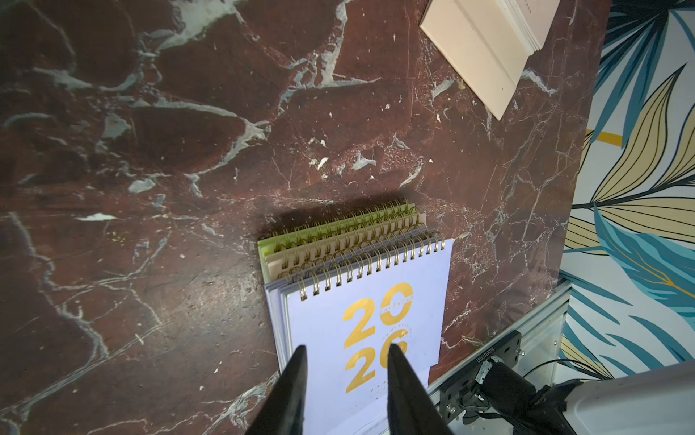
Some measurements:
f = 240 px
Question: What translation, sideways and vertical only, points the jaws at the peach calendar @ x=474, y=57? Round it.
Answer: The offset is 13cm right and 11cm up.

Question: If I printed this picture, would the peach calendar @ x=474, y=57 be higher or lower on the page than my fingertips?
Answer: The peach calendar @ x=474, y=57 is higher in the picture.

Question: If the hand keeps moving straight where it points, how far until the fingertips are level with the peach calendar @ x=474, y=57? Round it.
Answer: Estimated 23cm.

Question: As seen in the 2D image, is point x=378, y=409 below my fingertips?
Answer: Yes.

